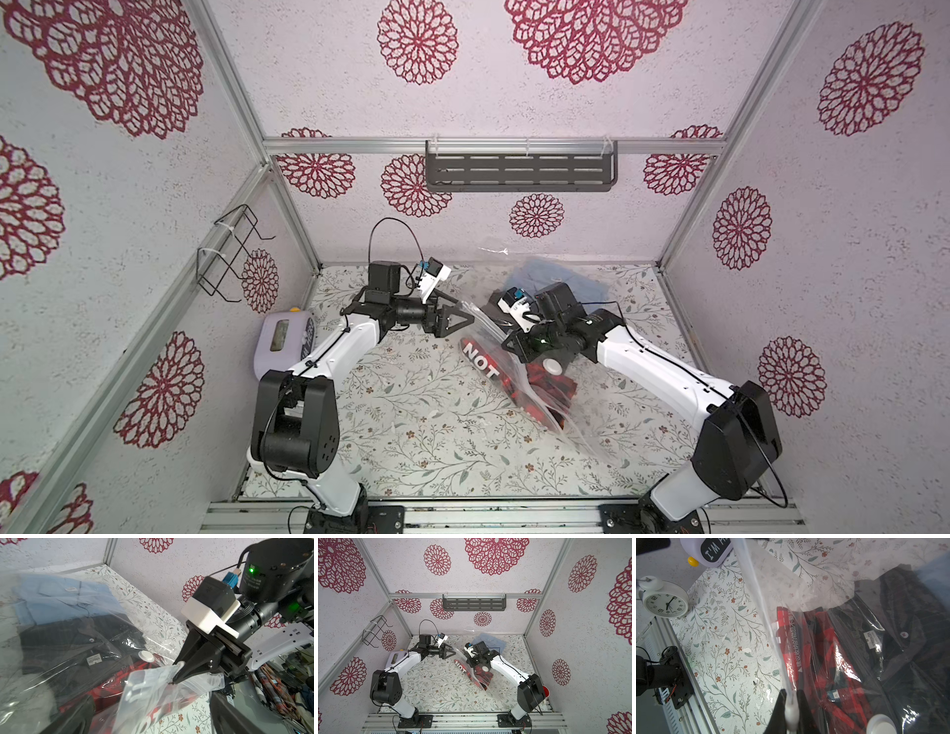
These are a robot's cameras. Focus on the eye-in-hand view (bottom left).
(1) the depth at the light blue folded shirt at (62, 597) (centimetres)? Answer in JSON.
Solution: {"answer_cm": 37.5}
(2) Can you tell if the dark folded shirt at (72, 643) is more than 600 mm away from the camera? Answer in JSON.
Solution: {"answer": false}
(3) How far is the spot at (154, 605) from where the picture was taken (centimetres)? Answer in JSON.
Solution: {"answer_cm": 65.3}
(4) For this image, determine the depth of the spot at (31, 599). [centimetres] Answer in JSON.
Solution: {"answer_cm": 32.2}
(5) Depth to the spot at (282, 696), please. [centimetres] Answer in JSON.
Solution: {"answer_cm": 67.2}
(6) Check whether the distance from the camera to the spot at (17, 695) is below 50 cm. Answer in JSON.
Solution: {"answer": true}
